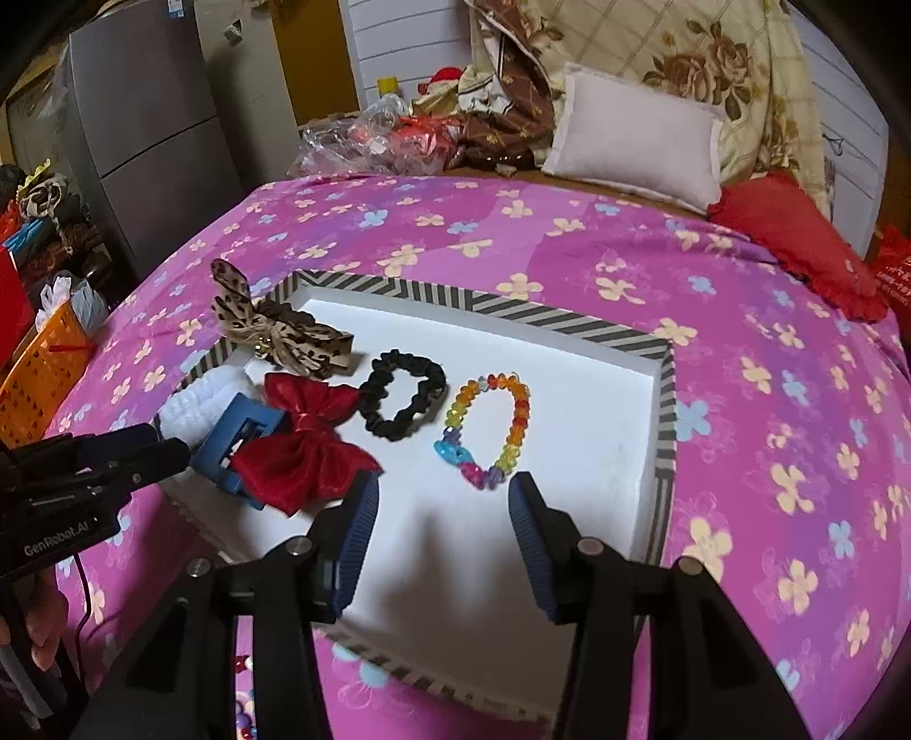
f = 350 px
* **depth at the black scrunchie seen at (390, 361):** 24 centimeters.
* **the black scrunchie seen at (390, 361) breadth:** 6 centimeters.
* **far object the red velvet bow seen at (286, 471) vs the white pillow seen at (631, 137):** The white pillow.
